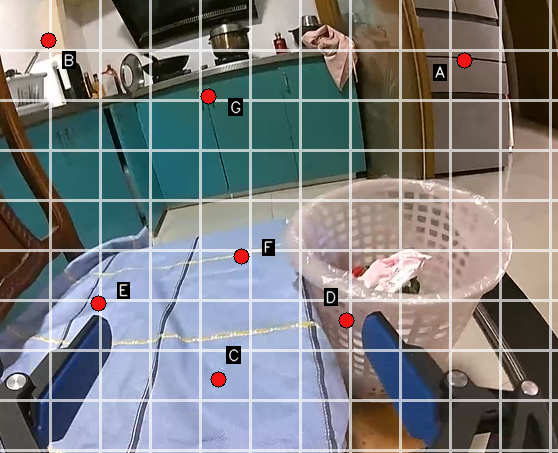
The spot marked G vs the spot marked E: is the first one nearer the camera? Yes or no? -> no
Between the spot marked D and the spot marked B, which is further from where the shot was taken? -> spot marked B
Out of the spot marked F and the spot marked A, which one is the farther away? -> spot marked A
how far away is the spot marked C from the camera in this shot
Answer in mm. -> 242
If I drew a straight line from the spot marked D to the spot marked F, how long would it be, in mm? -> 190
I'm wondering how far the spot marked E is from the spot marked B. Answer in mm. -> 2021
